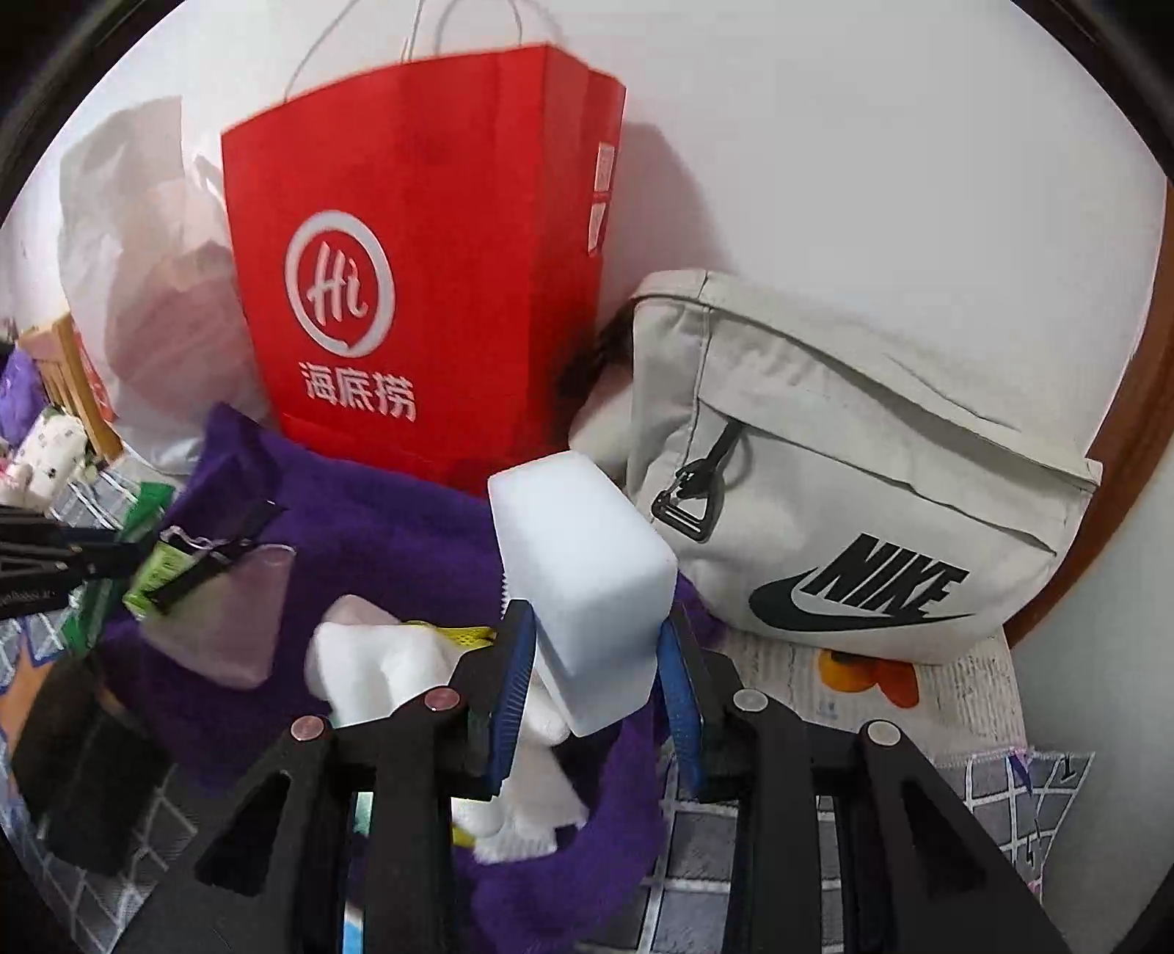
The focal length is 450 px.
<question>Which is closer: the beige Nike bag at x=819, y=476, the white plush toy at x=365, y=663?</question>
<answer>white plush toy</answer>
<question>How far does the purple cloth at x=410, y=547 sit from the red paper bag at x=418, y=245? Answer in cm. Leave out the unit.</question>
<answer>17.4</answer>
